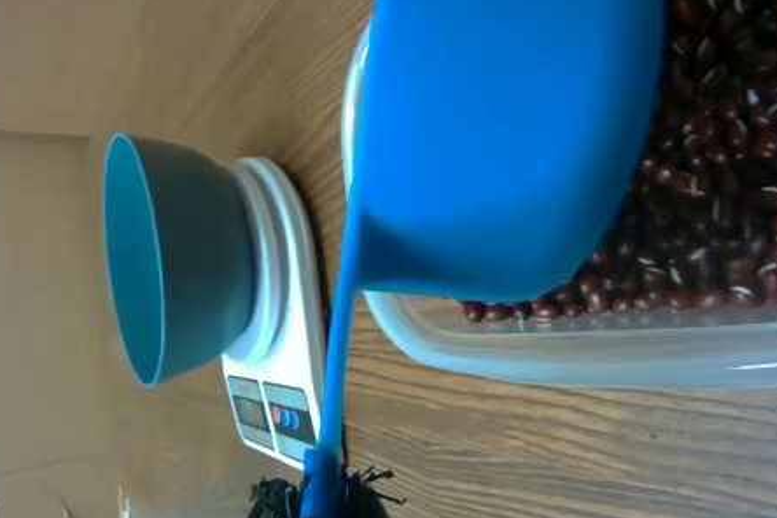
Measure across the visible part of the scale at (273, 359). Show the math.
Real size ≈ 21.3 cm
Edge pixels: (270, 456), (280, 169)
Apparent size = √((280 - 270)² + (456 - 169)²) = 287 px
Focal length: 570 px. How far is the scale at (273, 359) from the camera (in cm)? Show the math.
Distance from the camera = focal length × real size / apparent size = 570 × 21.3 / 287 = 42.3 cm
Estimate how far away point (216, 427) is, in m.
0.586
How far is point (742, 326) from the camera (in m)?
0.110
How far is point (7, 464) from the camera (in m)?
0.991
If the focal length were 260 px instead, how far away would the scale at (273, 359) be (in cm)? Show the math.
Distance from the camera = focal length × real size / apparent size = 260 × 21.3 / 287 = 19.3 cm
